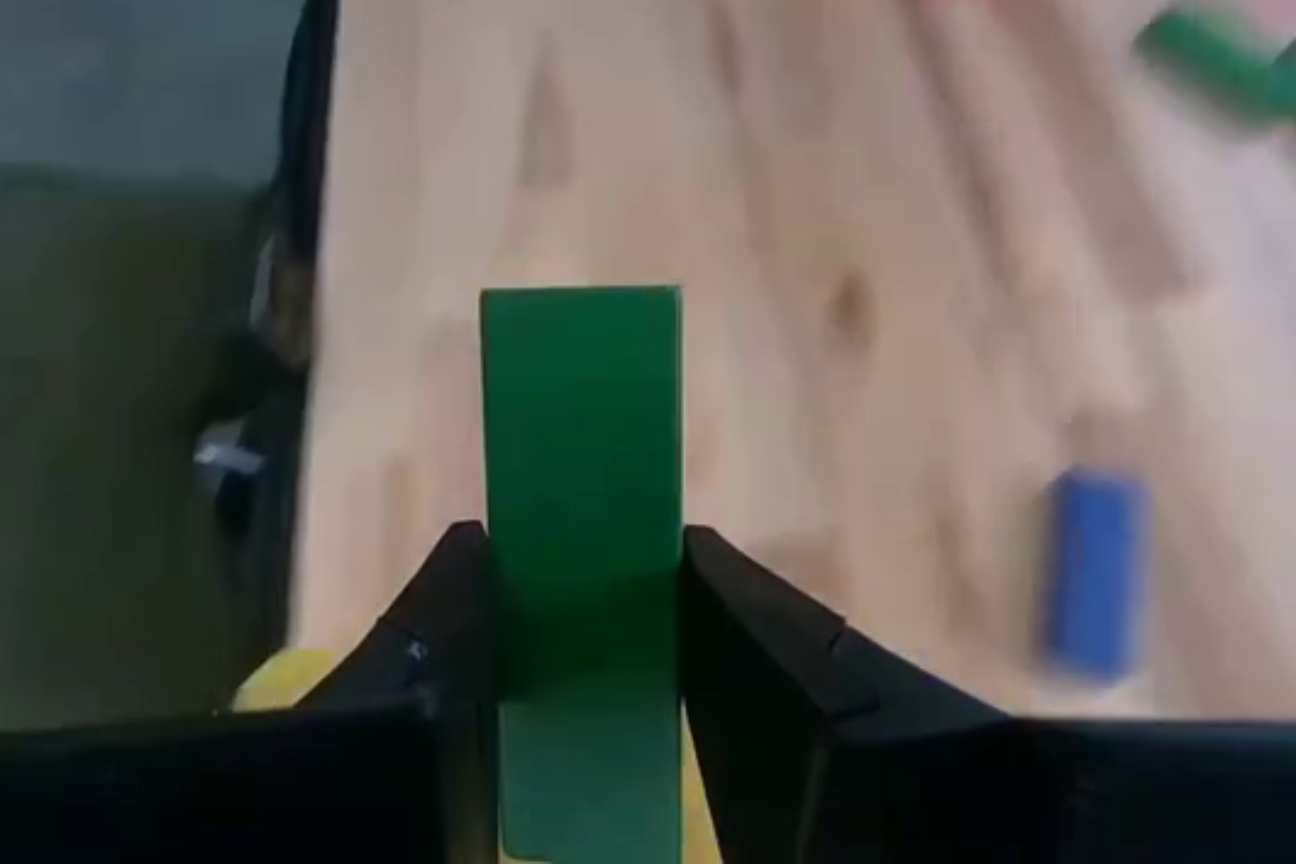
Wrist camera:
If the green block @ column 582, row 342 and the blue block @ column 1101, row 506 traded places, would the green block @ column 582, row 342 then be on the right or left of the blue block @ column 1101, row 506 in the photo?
Right
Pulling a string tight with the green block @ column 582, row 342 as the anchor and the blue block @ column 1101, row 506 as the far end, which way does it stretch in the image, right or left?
Right
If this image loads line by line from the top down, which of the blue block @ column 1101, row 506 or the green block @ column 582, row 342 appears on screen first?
The green block
